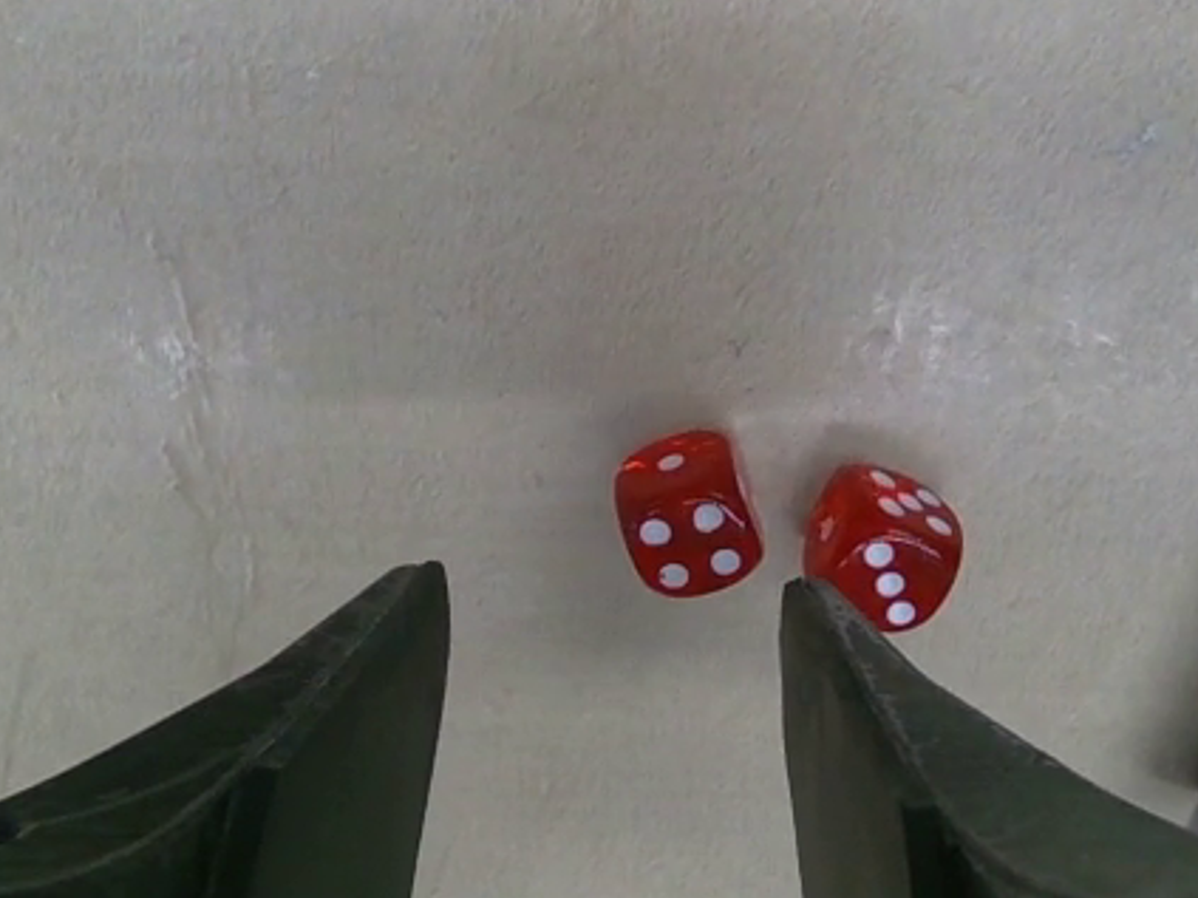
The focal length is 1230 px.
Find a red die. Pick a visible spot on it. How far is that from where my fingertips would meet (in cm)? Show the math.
Where the fingertips would meet: at (611, 596), depth ≈ 14.8 cm
Red die: at (686, 516), depth ≈ 16.6 cm
Ahead = object depth − fingertip depth = 16.6 − 14.8 = 1.8 cm
Right of the fingertips ≈ 0.9 cm
Down from the fingertips ≈ -0.8 cm
Distance = √(ahead² + right² + down²) = √(1.8² + 0.9² + (-0.8)²) = 2.2 cm
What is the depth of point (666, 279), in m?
0.170
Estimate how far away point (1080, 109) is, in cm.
15.9
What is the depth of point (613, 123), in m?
0.160
